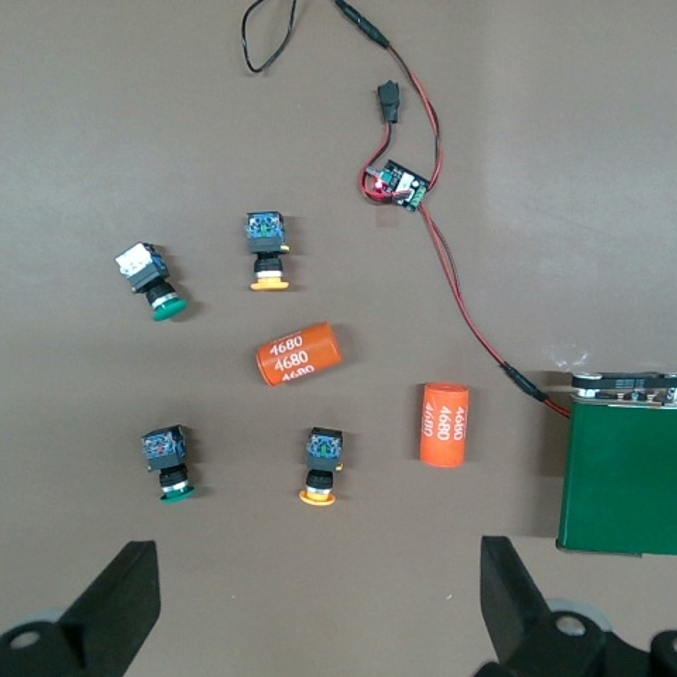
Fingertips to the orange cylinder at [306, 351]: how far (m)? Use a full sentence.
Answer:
Right now, the orange cylinder at [306, 351] is 0.393 m from the gripper tips.
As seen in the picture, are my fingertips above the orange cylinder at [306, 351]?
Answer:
No.
